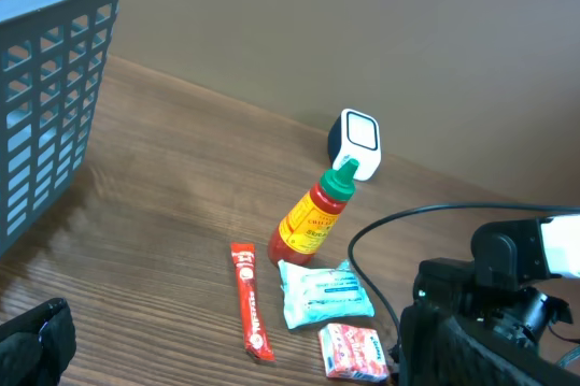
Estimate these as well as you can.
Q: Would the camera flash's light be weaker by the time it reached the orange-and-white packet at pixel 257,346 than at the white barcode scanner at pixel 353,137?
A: no
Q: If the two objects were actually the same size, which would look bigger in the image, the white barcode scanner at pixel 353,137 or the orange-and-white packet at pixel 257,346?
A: the orange-and-white packet
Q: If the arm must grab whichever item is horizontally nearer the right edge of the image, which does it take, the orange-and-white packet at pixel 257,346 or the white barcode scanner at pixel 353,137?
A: the white barcode scanner
